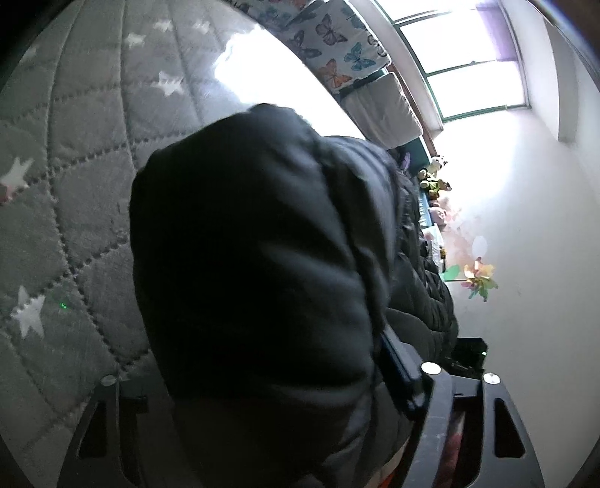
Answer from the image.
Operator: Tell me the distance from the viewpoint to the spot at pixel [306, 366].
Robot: About 64mm.
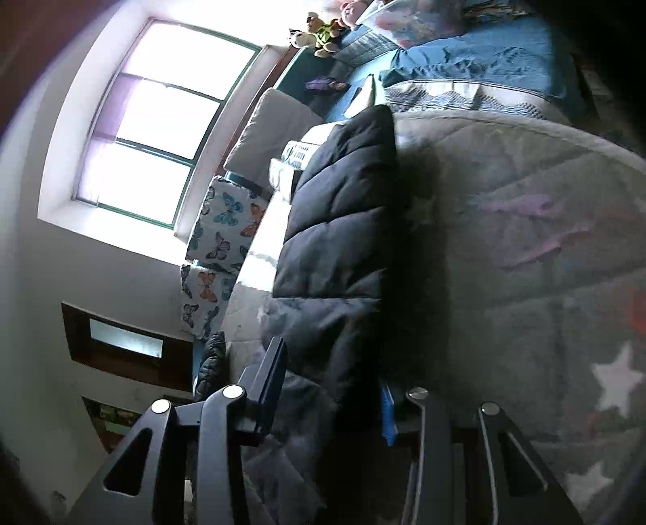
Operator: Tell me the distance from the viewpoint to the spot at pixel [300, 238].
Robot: About 160mm.
